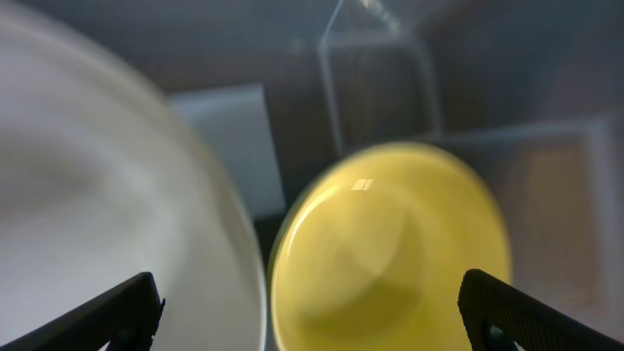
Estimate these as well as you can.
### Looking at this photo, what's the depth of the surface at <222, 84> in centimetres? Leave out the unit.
17.8

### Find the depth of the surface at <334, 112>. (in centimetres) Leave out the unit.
19.8

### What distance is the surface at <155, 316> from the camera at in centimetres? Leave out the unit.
9.5

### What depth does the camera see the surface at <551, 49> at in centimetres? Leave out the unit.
25.6

